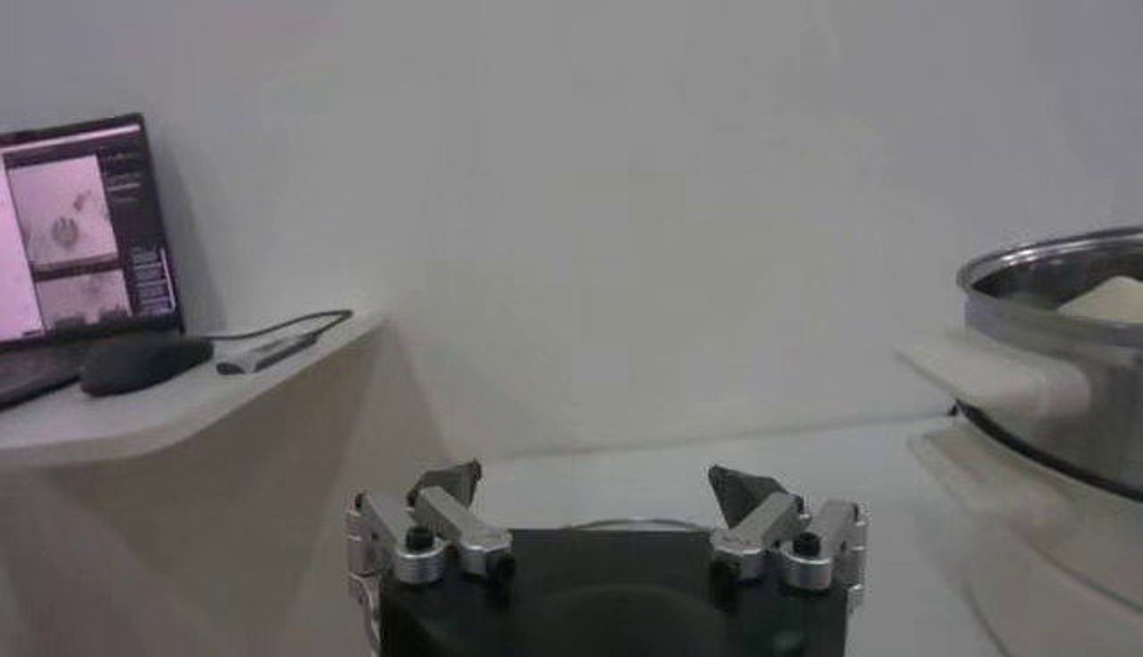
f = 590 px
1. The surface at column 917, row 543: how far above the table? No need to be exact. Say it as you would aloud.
Zero centimetres.
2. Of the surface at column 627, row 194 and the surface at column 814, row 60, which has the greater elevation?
The surface at column 814, row 60.
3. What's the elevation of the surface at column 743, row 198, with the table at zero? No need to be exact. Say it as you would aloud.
Twenty-six centimetres.
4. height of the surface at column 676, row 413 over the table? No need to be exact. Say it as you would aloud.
Three centimetres.
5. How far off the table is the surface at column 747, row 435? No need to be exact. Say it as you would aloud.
Zero centimetres.
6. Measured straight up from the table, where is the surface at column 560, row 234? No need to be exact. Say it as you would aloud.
Twenty-five centimetres.
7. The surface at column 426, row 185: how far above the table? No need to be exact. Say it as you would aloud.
Thirty-three centimetres.
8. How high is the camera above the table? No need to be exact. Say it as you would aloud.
Thirty-two centimetres.
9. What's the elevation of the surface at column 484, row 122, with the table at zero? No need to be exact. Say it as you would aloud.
Thirty-eight centimetres.
